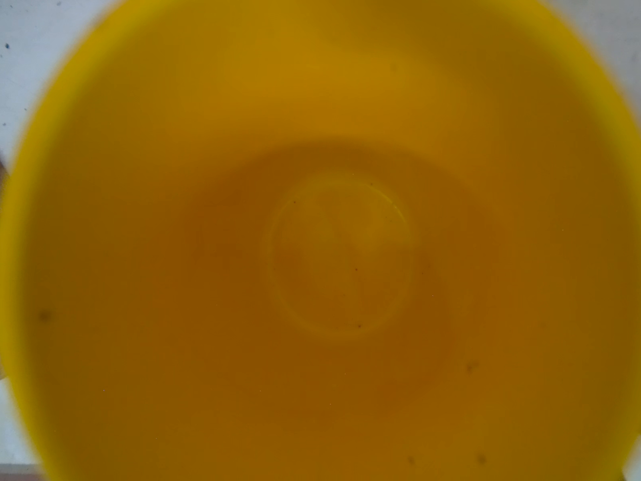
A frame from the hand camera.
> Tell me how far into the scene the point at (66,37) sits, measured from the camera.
0.155 meters
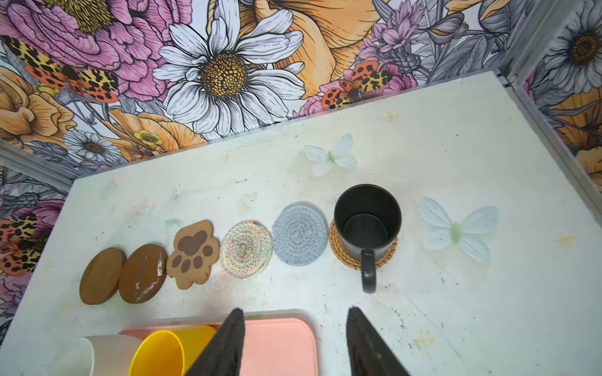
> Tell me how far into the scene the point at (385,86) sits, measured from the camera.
0.471 meters
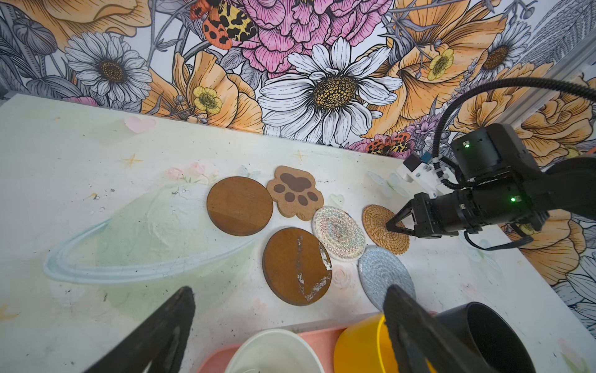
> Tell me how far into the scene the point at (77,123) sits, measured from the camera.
0.363 meters
